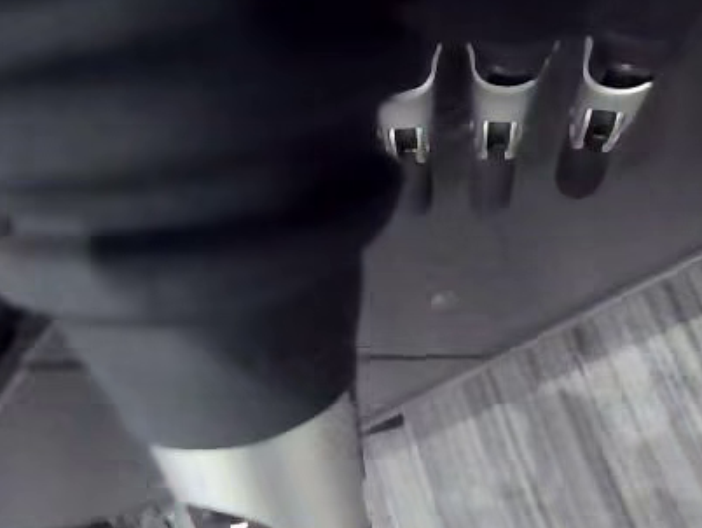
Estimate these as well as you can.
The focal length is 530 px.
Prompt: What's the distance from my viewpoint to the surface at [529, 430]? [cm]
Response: 71.8 cm

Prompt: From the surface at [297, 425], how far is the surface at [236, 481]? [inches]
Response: 0.7 in

